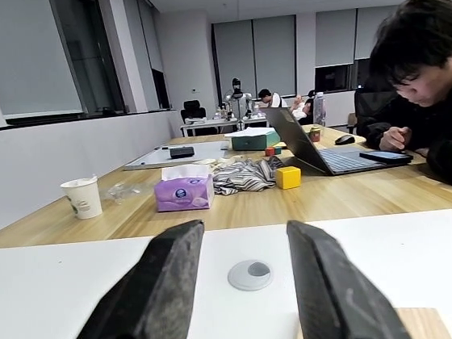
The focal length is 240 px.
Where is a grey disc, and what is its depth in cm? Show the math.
Position in the image: (250, 275)
Edges: (228, 275), (272, 275)
Size in pixels = 272 − 228 = 44 px
Physical size ≈ 5.5 cm
Distance from the camera = focal length × physical size ÷ size in pixels = 240 × 5.5 ÷ 44 = 30.0 cm
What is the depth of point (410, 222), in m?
0.374
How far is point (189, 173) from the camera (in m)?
0.590
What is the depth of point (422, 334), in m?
0.191
